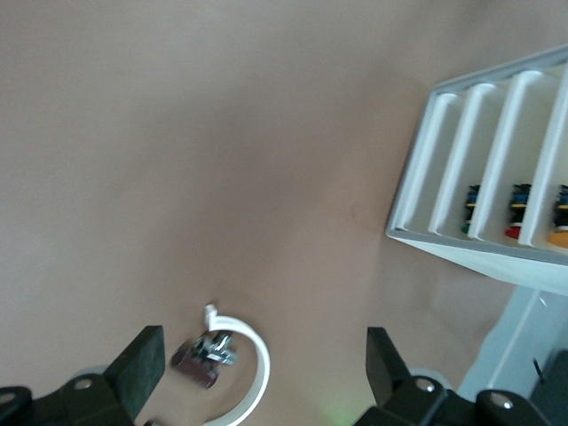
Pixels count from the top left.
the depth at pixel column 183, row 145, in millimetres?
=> Around 432 mm.
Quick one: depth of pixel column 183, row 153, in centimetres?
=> About 43.3 cm.
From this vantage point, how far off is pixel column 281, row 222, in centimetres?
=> Somewhere near 50.9 cm.
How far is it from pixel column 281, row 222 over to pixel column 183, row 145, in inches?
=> My estimate is 6.9 in.
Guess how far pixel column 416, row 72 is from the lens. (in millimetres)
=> Approximately 605 mm.
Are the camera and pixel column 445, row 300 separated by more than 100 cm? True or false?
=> false
